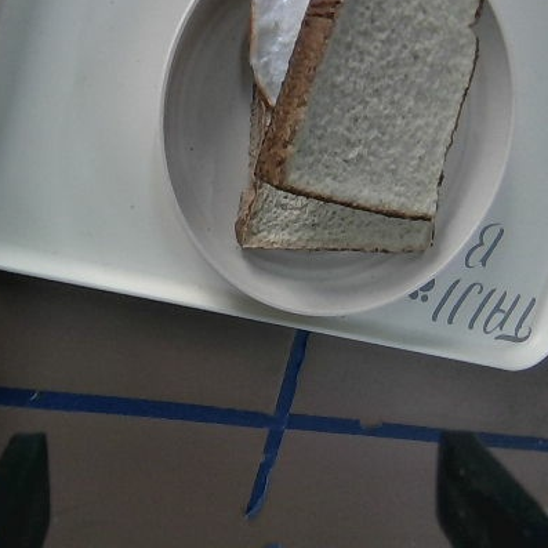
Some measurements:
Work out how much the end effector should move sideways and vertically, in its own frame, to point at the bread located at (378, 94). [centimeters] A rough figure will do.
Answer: right 7 / up 10
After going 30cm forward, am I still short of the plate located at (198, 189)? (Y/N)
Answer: N
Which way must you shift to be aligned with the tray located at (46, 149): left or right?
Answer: left
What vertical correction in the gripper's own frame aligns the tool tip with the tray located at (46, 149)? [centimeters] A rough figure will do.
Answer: up 7
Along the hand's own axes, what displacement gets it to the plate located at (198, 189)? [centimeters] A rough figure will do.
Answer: left 1 / up 5 / forward 17
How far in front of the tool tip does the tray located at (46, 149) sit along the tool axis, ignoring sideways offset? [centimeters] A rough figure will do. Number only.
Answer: 14
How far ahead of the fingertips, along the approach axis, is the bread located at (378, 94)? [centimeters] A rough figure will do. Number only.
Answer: 14
